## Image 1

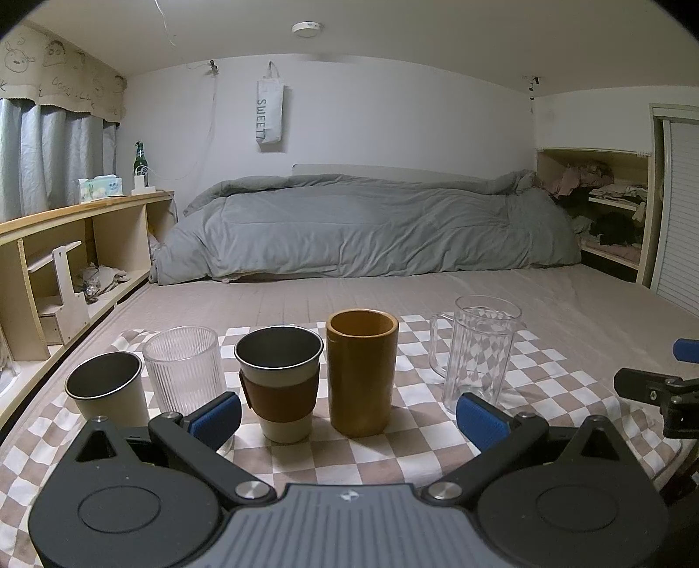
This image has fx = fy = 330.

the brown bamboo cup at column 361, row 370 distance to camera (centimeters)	29.9
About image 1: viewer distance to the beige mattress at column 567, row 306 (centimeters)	86.6
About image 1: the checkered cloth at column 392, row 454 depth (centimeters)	30.3
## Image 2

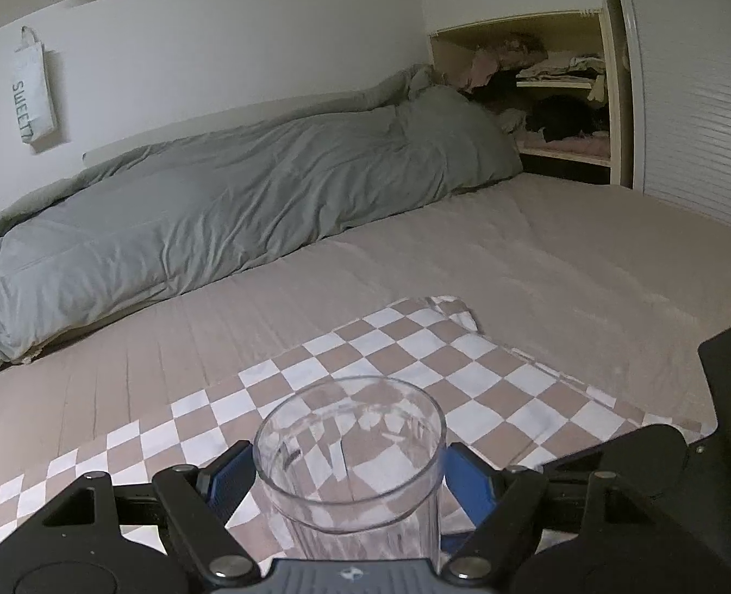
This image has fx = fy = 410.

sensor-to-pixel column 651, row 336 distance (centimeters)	48.5
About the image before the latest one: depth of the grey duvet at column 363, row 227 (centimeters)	115.1
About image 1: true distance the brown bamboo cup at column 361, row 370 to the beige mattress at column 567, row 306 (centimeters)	88.8
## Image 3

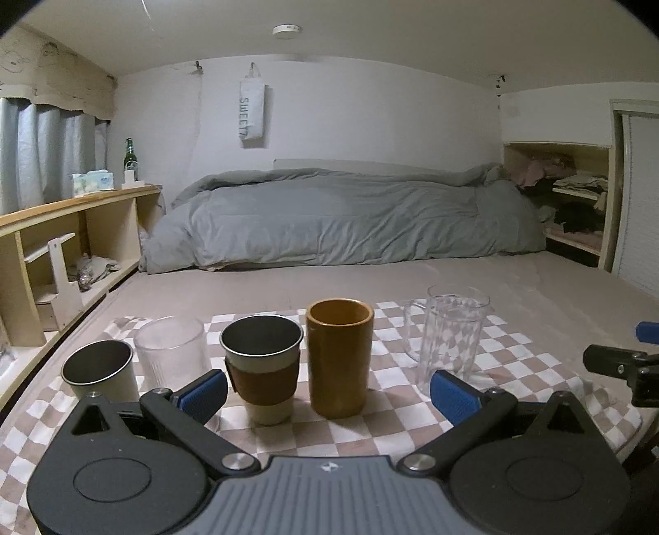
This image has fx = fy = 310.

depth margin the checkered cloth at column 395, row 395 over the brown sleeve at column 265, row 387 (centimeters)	7.7
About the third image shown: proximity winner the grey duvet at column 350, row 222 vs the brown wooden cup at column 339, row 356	brown wooden cup
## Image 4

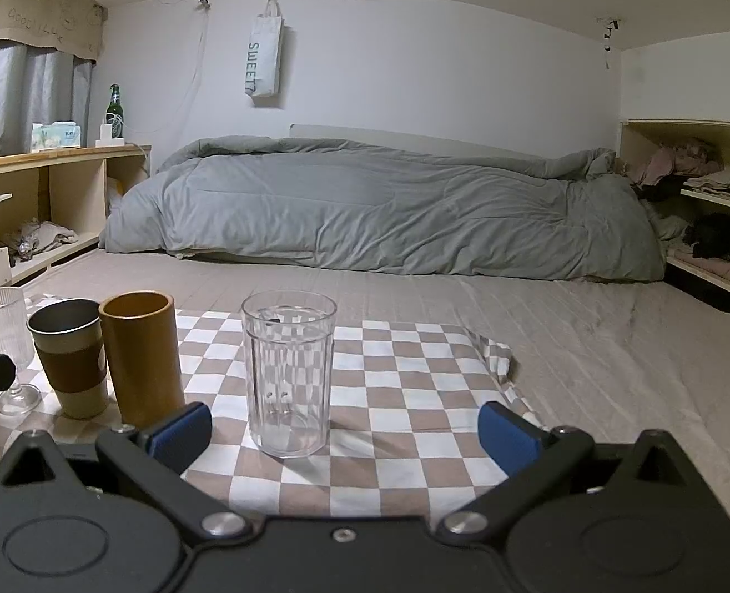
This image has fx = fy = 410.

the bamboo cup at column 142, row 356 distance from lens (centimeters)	31.0
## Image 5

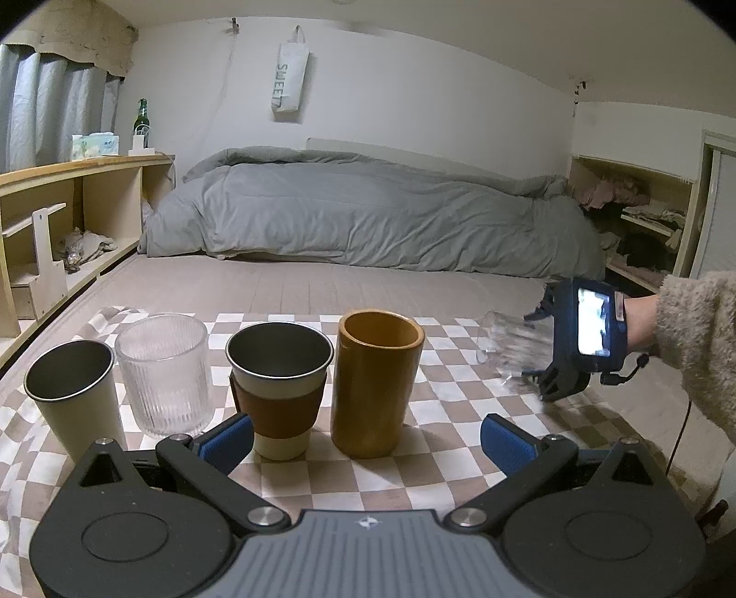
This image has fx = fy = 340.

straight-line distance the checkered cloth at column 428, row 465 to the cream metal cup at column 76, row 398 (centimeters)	29.6
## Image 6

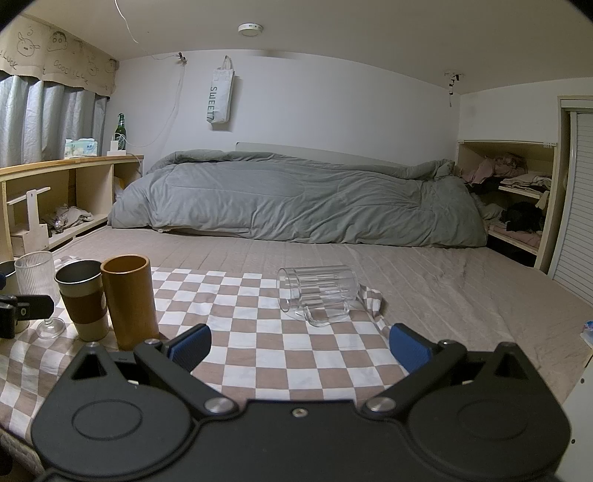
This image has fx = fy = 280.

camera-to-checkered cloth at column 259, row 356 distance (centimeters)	35.0
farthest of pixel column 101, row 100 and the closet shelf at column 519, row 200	closet shelf at column 519, row 200
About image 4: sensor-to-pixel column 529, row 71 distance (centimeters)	137.6
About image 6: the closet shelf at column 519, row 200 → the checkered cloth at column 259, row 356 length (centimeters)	175.8
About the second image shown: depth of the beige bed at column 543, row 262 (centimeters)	73.9
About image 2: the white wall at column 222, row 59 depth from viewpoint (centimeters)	111.2
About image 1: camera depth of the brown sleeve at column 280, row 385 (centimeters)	27.5
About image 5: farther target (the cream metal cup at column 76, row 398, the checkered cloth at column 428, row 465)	checkered cloth
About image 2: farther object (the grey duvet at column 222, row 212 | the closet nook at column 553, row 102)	closet nook
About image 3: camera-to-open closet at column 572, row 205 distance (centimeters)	128.6
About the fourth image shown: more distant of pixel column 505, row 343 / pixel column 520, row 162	pixel column 520, row 162
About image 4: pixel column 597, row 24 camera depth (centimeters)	116.1
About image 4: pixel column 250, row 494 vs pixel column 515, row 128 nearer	pixel column 250, row 494
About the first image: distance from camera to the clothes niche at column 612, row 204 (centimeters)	109.8
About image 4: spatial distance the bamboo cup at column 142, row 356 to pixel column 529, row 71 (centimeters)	165.4
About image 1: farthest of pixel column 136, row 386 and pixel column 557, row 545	pixel column 136, row 386
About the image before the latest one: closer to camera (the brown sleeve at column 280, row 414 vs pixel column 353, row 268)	brown sleeve at column 280, row 414
